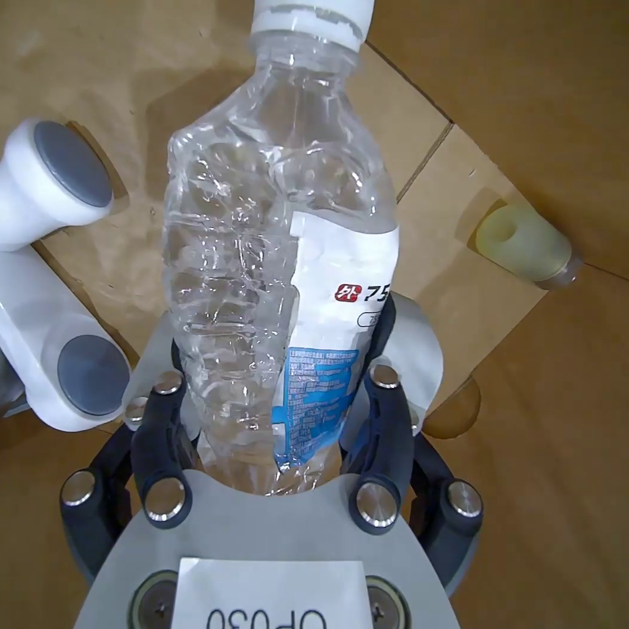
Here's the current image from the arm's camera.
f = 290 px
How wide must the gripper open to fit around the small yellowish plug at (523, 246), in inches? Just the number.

1.0

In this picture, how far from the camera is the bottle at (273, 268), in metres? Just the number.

0.079

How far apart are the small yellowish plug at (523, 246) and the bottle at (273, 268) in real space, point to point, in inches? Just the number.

4.6

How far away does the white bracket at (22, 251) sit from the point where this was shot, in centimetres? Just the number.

10.1

